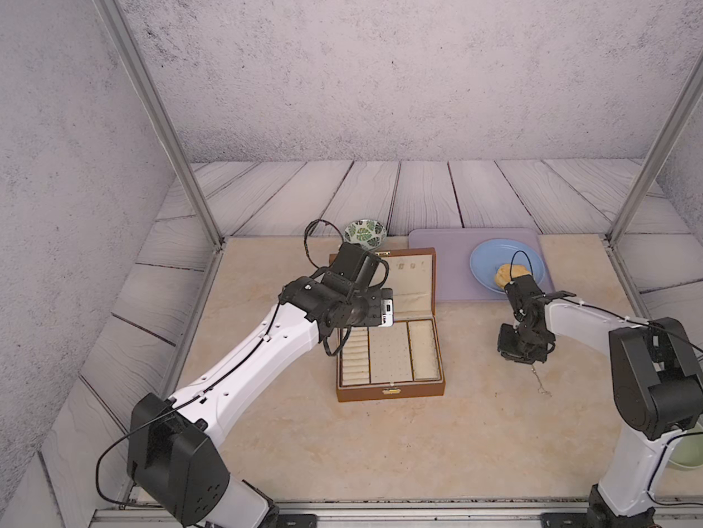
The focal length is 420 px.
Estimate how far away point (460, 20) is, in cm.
83.7
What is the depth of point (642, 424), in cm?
51.4
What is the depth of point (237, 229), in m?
1.261
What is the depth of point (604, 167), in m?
1.094
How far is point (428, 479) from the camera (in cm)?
81.5
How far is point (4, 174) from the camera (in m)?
0.587
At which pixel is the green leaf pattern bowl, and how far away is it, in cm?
(369, 233), 121.7 cm
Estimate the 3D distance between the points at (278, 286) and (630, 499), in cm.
88.4
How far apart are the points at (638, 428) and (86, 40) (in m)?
1.079
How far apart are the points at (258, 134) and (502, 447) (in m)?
0.899
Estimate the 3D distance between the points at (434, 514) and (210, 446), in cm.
52.4
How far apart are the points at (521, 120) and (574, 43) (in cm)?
18.4
